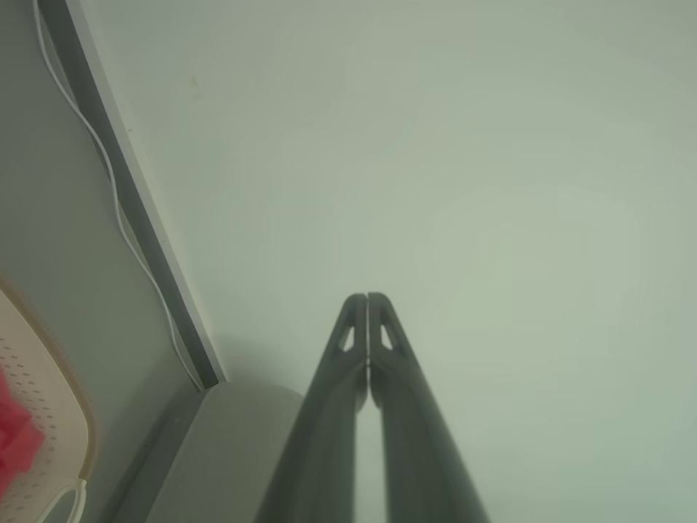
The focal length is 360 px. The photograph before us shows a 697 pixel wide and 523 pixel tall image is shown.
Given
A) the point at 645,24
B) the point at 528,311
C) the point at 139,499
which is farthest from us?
the point at 528,311

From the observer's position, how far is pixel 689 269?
2.067 feet

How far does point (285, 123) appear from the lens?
611mm

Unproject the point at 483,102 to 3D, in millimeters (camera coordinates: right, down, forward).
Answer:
(215, -254, 556)

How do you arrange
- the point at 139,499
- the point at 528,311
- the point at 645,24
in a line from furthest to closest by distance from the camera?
the point at 528,311 → the point at 139,499 → the point at 645,24

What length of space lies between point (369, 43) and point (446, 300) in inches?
19.31

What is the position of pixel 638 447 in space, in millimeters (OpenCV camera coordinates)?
(789, 506, 863)

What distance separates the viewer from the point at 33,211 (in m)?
0.533

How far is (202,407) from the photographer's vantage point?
2.382 feet

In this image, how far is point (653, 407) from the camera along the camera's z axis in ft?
2.614

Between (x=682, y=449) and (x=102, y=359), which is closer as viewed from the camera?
(x=102, y=359)

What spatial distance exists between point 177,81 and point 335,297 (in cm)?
48.1

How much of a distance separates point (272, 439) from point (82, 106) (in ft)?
2.190

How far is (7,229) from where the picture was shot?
19.39 inches

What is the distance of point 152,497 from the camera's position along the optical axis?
577 mm

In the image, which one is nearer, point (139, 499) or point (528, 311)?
point (139, 499)

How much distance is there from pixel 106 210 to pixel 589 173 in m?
0.864

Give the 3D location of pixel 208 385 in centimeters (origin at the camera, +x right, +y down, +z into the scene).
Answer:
(-36.7, 32.8, 94.8)

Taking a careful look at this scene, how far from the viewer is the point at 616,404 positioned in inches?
31.83

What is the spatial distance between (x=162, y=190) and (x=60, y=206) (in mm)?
166

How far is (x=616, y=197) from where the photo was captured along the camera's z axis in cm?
59.5

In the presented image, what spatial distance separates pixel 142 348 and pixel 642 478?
1373 mm

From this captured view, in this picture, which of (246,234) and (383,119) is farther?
(246,234)
